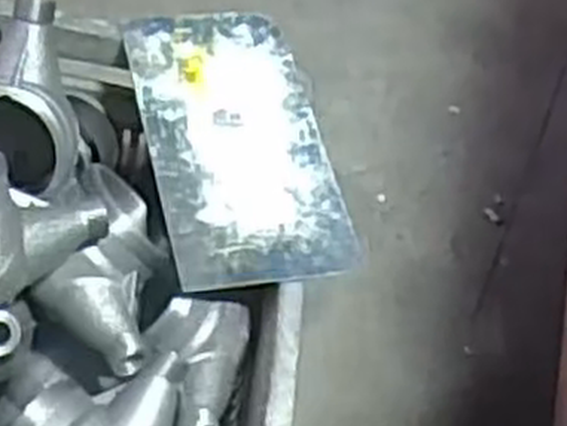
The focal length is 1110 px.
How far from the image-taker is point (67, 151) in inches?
27.79

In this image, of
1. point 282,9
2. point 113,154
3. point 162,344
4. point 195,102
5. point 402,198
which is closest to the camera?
point 162,344

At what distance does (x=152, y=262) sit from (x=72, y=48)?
224 millimetres

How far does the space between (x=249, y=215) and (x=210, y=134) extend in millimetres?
78

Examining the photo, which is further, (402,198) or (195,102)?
(402,198)

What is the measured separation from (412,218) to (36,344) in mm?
557

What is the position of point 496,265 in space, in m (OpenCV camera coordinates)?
(0.229, 0.057, 1.202)

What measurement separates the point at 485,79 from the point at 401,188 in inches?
9.95

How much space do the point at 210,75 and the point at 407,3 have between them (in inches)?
28.40

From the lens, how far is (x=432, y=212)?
123.1cm

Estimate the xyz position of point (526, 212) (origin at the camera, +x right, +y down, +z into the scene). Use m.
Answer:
(0.273, 0.000, 1.262)

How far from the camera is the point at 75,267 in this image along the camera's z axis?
0.712m

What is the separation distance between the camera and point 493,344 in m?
1.117

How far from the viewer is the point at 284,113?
828 millimetres

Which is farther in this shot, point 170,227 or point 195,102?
point 195,102

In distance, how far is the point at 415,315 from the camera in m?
1.131

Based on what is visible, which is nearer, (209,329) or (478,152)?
(209,329)

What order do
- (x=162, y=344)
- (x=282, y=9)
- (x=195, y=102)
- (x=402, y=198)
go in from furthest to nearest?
(x=282, y=9) → (x=402, y=198) → (x=195, y=102) → (x=162, y=344)

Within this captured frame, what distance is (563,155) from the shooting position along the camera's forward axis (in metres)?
1.341

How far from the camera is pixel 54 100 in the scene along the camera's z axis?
72.4cm

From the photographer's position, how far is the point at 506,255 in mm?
1212

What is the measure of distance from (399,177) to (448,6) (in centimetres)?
37.1

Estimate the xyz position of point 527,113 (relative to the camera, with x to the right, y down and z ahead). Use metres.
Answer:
(0.302, -0.122, 1.389)
